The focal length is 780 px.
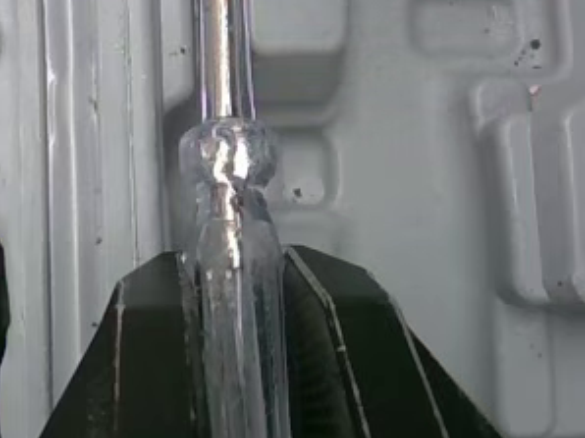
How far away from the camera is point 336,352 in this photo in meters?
0.073

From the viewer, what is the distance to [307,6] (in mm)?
112

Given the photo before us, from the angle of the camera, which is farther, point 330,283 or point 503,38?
point 503,38

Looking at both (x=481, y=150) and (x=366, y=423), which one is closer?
(x=366, y=423)

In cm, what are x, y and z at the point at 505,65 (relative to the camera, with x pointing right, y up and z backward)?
(3.2, 2.3, -12.4)

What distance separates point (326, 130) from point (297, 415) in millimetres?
47

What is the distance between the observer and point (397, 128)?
12.1 cm

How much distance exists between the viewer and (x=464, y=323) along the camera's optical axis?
117 mm

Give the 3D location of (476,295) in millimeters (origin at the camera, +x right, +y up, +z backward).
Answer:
(27, -11, -118)

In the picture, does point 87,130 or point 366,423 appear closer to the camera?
point 366,423

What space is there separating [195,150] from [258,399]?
33 mm

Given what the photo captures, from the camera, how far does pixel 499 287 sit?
116mm

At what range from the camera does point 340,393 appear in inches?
2.72

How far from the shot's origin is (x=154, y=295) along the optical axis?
3.43 inches

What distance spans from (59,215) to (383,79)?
0.053 meters

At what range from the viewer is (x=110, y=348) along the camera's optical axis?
0.249ft

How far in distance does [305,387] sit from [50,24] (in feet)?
0.204
